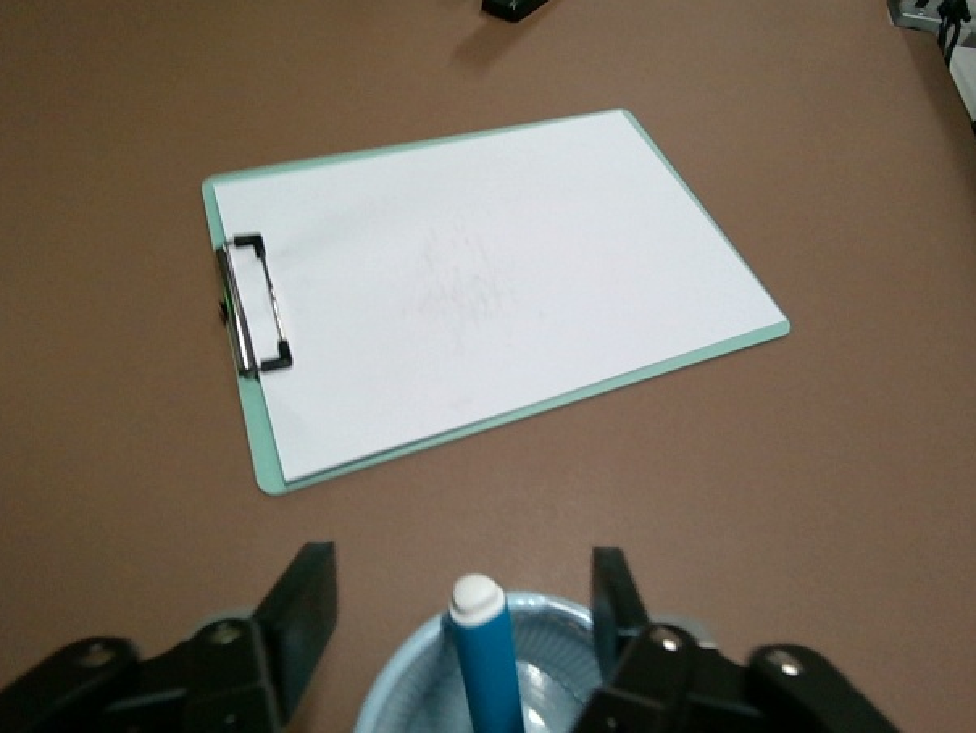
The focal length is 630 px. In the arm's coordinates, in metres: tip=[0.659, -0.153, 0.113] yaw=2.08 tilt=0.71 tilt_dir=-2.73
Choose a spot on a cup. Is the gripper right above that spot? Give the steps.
Cup: pixel (546, 617)
Going straight down, the gripper lands at: (467, 575)
Offset right in the image ≈ 0.023 m
Offset up in the image ≈ -0.006 m
Image right, in the arm's axes = (cos(yaw), sin(yaw)) = (cos(2.08), sin(2.08)) = (-0.487, 0.873)
Image up, in the arm's axes = (-sin(yaw), cos(yaw)) = (-0.873, -0.487)
Move = offset right * image right + offset up * image up = 0.023 * (-0.487, 0.873) + (-0.006) * (-0.873, -0.487) = (-0.006, 0.023) m
New position = tip + move = (0.659, -0.153) + (-0.006, 0.023) = (0.653, -0.130) m
Distance to move = sqrt((-0.006)^2 + 0.023^2) = 0.024 m
Lined up (within 0.02 m)? 0.024 >= 0.02, so no
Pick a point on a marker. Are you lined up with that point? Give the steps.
Marker: pixel (486, 661)
Going straight down, the gripper lands at: (467, 575)
Offset right in the image ≈ 0.005 m
Offset up in the image ≈ -0.019 m
Image right, in the arm's axes = (cos(yaw), sin(yaw)) = (cos(2.08), sin(2.08)) = (-0.487, 0.873)
Image up, in the arm's axes = (-sin(yaw), cos(yaw)) = (-0.873, -0.487)
Move = offset right * image right + offset up * image up = 0.005 * (-0.487, 0.873) + (-0.019) * (-0.873, -0.487) = (0.014, 0.014) m
New position = tip + move = (0.659, -0.153) + (0.014, 0.014) = (0.673, -0.139) m
Distance to move = sqrt(0.014^2 + 0.014^2) = 0.01980 m
Lined up (within 0.02 m)? 0.01980 < 0.02, so yes
